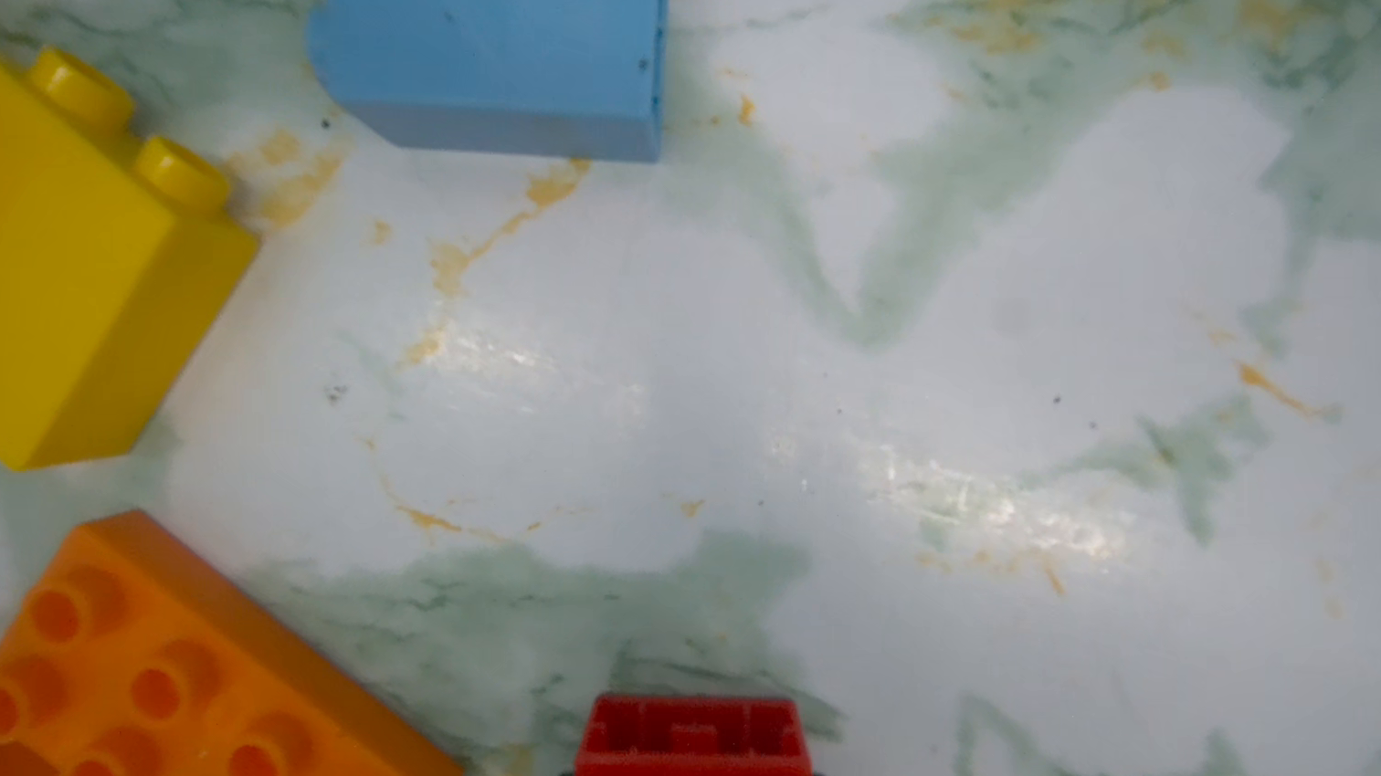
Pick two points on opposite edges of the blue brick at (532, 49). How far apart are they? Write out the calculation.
Physical span ~ 4.0 cm
Opposite edges: (308, 41), (661, 54)
Apparent span = sqrt((661 - 308)**2 + (54 - 41)**2) = 353 px
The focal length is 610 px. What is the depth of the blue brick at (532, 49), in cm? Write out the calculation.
Depth = focal length * physical span / apparent span = 610 * 4.0 / 353 = 6.9 cm
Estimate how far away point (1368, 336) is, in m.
0.086
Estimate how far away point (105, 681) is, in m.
0.086
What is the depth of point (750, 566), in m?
0.092
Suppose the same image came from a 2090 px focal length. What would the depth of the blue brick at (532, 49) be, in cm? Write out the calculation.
Depth = focal length * physical span / apparent span = 2090 * 4.0 / 353 = 23.7 cm
